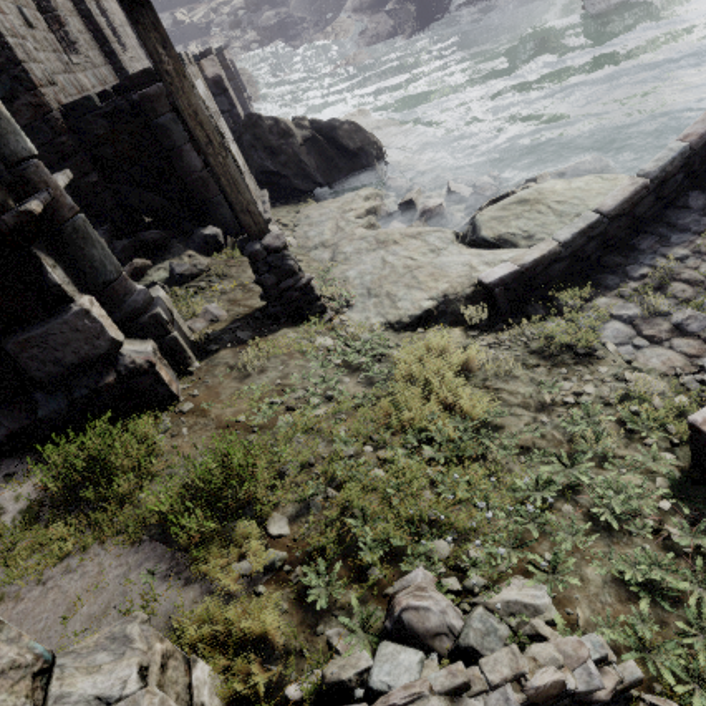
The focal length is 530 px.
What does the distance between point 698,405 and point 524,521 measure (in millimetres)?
2478

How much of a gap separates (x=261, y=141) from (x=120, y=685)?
549 inches

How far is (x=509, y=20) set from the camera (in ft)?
103

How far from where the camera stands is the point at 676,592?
11.3 feet

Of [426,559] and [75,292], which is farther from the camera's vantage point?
[75,292]

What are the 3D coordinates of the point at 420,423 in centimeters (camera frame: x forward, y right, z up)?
(531, 70, -72)

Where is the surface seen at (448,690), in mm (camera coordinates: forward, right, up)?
(2460, 468, -1646)

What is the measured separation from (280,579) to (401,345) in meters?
3.75

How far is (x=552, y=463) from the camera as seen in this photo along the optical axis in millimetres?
4623

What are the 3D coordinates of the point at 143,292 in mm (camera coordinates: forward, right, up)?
(6626, -2477, 702)

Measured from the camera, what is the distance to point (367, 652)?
334 centimetres

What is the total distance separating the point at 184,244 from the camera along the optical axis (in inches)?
404

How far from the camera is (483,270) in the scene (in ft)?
25.1

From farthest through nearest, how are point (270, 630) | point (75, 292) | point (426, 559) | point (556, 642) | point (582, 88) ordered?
1. point (582, 88)
2. point (75, 292)
3. point (426, 559)
4. point (270, 630)
5. point (556, 642)

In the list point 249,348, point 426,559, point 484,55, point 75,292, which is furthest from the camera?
point 484,55

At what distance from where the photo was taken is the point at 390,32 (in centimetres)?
4158

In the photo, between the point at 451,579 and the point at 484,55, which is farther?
the point at 484,55

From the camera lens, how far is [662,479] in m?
4.24

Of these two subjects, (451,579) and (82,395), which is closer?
(451,579)

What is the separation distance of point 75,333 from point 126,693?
404 cm

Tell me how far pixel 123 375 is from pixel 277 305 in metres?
2.36

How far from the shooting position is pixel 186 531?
4.39m

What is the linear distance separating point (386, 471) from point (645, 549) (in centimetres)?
208
